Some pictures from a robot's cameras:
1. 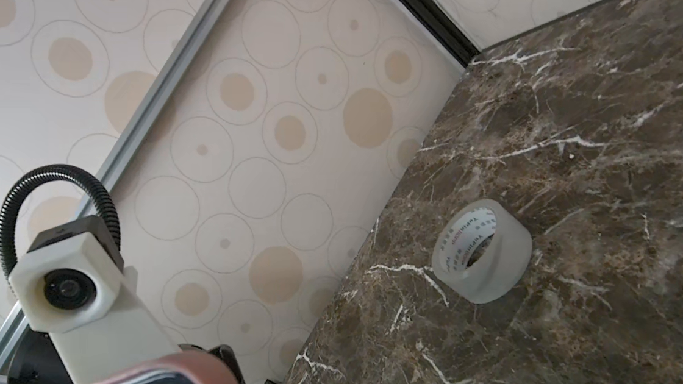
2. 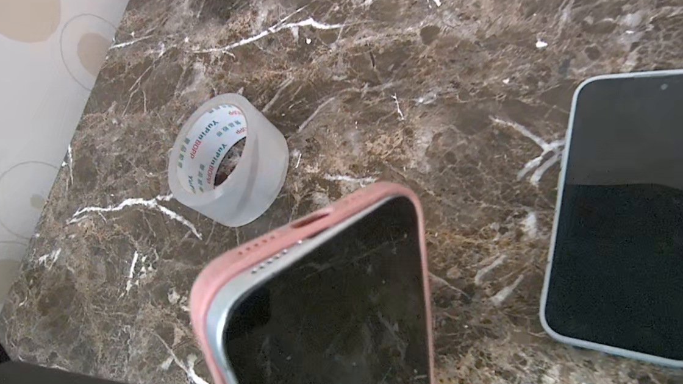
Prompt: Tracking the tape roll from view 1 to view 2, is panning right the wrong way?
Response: yes

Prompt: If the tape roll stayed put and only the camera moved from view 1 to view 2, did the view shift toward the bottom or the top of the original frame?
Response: the bottom

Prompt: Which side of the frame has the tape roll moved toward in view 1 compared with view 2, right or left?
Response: right

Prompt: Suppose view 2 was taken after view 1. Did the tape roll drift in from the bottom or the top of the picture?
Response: the bottom

